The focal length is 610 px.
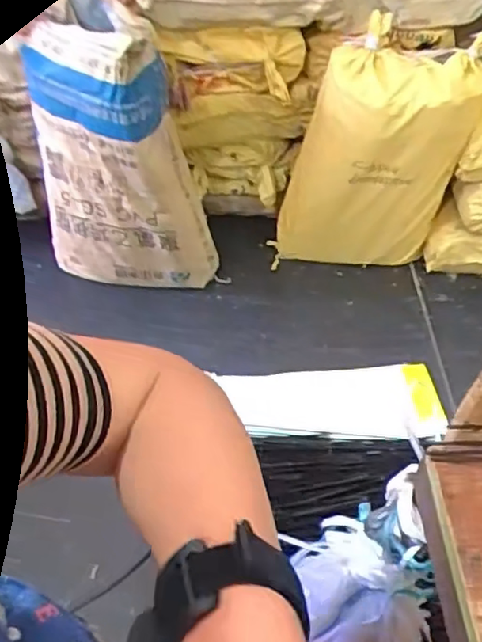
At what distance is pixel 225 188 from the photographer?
1871 millimetres

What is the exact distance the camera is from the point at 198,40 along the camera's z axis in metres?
1.544

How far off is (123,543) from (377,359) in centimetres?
77.4

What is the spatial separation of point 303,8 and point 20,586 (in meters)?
1.510

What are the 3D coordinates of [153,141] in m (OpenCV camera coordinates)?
(-0.198, -0.409, 1.393)

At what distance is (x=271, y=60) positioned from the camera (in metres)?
1.621

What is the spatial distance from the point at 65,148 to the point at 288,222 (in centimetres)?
72.6

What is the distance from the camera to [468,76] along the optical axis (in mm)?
1459

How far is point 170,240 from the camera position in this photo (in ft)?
5.112

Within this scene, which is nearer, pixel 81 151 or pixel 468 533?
pixel 468 533

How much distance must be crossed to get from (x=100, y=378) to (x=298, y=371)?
124.1cm

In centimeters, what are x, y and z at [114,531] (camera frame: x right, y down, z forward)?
(-25.7, 42.7, 122.5)

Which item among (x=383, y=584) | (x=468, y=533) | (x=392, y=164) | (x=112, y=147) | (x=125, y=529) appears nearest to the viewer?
(x=468, y=533)

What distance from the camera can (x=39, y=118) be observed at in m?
1.475

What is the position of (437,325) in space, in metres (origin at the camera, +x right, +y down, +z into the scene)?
(0.552, 0.013, 1.690)

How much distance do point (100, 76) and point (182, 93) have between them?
39.5 centimetres

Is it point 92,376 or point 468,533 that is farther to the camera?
point 468,533

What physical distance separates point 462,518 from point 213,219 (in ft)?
5.196

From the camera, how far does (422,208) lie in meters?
1.571

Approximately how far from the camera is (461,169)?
1.554 metres

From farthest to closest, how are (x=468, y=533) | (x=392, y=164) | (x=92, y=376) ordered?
(x=392, y=164)
(x=468, y=533)
(x=92, y=376)

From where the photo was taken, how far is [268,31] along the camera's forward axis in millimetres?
1547

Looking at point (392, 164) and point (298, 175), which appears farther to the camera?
point (298, 175)
